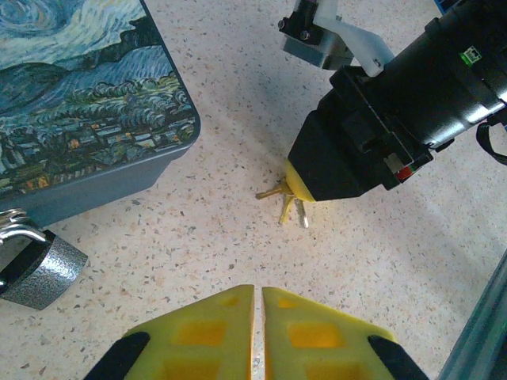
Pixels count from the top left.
left or right from the gripper to the padlock at (43, 270) = left
lateral correction for the dark blue swirl-painted box at (88, 104) (m; positive means right) = -0.065
wrist frame vert delta from the gripper's centerline to the dark blue swirl-painted box at (88, 104) (m; use signs: + is up) = 0.049
TCP to the padlock at (43, 270) along tool axis (m) = 0.035
